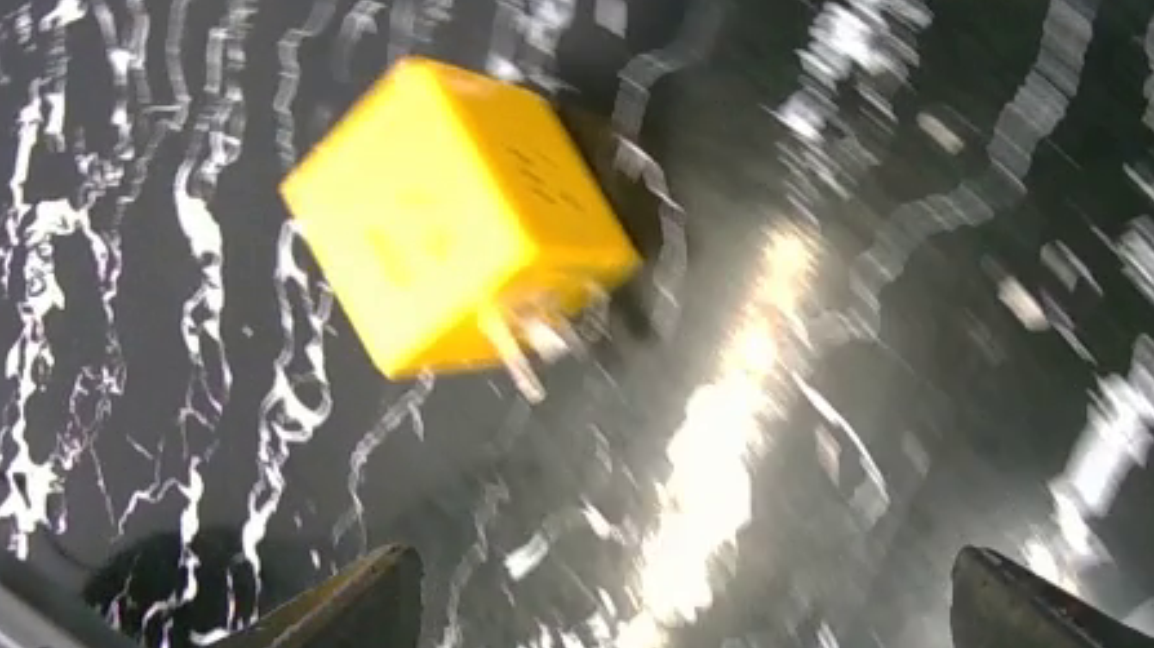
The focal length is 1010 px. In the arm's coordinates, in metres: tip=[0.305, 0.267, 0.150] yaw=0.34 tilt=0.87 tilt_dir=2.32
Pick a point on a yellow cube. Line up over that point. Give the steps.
Yellow cube: pixel (453, 205)
Where the gripper would land: (901, 469)
Error right in the image ≈ -0.098 m
Error up in the image ≈ 0.069 m
Image right, in the arm's axes = (cos(yaw), sin(yaw)) = (cos(0.34), sin(0.34)) = (0.943, 0.333)
Image up, in the arm's axes = (-sin(yaw), cos(yaw)) = (-0.333, 0.943)
Move = error right × image right + error up × image up = -0.098 × (0.943, 0.333) + 0.069 × (-0.333, 0.943) = (-0.115, 0.032) m
Goal = tip + move = (0.305, 0.267) + (-0.115, 0.032) = (0.190, 0.299) m
Distance to move = √((-0.115)² + 0.032²) = 0.119 m
Already lined up (within 0.02 m)? 0.119 ≥ 0.02, so no
